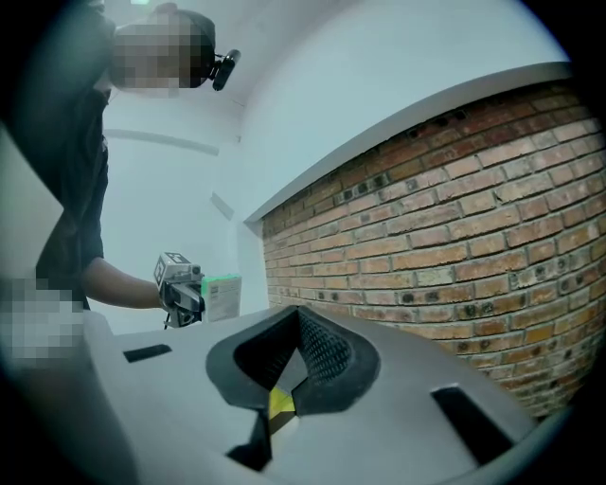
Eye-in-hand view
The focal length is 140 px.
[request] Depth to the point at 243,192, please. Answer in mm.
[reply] Approximately 1020 millimeters.
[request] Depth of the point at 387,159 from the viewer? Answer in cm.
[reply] Roughly 44.1 centimeters.
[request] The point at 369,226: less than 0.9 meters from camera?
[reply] Yes
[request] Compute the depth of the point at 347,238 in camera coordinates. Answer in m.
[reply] Looks like 0.568 meters.
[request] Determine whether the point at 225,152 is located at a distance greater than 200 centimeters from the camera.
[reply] No
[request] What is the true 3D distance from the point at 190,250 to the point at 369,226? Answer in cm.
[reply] About 109.3 centimeters, straight-line.
